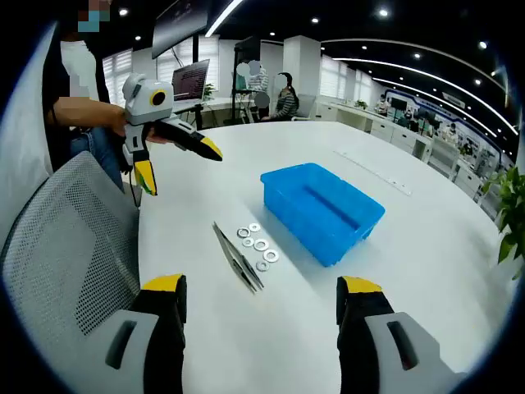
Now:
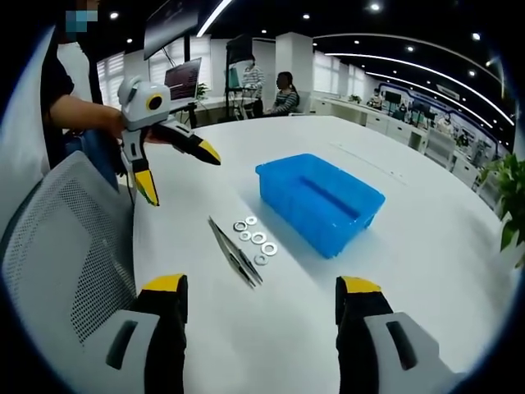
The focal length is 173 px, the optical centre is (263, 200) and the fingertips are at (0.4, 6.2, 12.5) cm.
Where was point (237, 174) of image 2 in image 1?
[242, 182]
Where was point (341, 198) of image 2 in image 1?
[343, 208]
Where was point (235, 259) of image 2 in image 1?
[238, 264]
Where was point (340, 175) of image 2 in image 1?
[343, 185]
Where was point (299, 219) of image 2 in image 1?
[301, 228]
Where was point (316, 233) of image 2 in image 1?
[316, 242]
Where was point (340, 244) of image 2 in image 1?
[339, 253]
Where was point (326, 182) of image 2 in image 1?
[329, 192]
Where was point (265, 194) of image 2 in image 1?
[269, 202]
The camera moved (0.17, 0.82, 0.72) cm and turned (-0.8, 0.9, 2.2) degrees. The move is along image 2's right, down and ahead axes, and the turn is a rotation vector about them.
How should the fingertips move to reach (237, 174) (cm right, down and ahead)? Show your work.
Match in image 1: (242, 182)
Lens distortion: small
Corrected for the turn = (242, 182) rotated by (0.8, -0.9, -2.2) degrees = (238, 180)
Shift in y = 180 − 174 = 6 px, too small to triangulate
Depth ≈ 34.4 cm
Right of the camera = (x − centre x) × depth / focal length = (237 − 263) × 34.4 / 173 = -5.2 cm
Down from the camera = (y − centre y) × depth / focal length = (174 − 200) × 34.4 / 173 = -5.2 cm
Offset = (right, down, depth) − fingertips = (-5.2, -5.2, 34.4) − (0.4, 6.2, 12.5) = (-5.6, -11.4, 21.9) cm
Between the fingers? no
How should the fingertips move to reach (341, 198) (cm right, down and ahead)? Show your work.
Match in image 1: (343, 208)
Lens distortion: small
Corrected for the turn = (343, 208) rotated by (0.8, -0.9, -2.2) degrees = (340, 203)
Shift in y = 203 − 198 = 5 px, too small to triangulate
Depth ≈ 26.7 cm
Right of the camera ≈ 12.9 cm
Down from the camera ≈ -0.3 cm
Offset = (right, down, depth) − fingertips = (12.9, -0.3, 26.7) − (0.4, 6.2, 12.5) = (12.5, -6.5, 14.2) cm
Between the fingers? no
